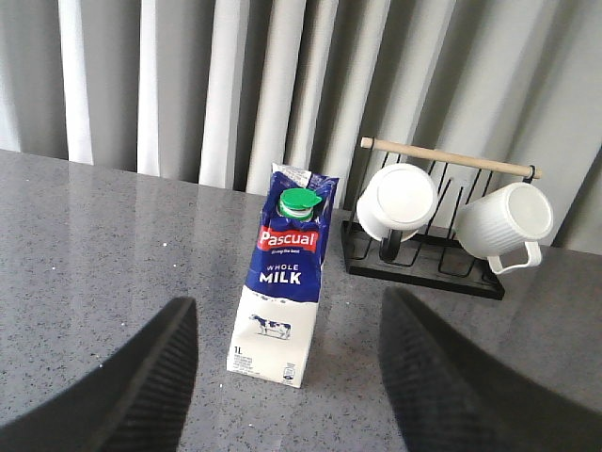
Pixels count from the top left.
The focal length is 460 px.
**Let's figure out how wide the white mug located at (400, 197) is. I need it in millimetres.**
Just about 114 mm.

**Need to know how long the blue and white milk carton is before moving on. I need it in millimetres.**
That's around 207 mm.

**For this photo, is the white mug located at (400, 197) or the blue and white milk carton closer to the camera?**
the blue and white milk carton

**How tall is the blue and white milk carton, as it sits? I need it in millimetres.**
Its top is 199 mm up.

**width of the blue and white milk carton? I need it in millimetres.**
62 mm wide.

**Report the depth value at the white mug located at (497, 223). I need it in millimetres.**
Roughly 588 mm from the viewpoint.

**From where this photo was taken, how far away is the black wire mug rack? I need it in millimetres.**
Estimated at 724 mm.

